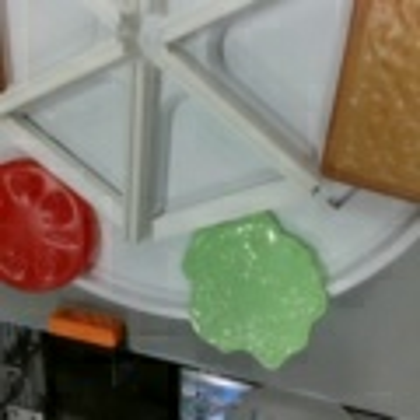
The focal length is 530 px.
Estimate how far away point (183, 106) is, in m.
0.230
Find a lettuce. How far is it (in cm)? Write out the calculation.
Position in the image: (257, 288)
Endpoints: (186, 251), (318, 317)
Size in the image = sqrt((318 - 186)**2 + (317 - 251)**2) = 148 px
True size ~ 6.9 cm
Distance = focal length * true size / size in the image = 530 * 6.9 / 148 = 24.7 cm
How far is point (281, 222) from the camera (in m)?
0.240
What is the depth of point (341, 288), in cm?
23.5
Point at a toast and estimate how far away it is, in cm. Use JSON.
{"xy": [379, 96], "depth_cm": 19.1}
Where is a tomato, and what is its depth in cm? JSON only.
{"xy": [43, 225], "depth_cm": 26.9}
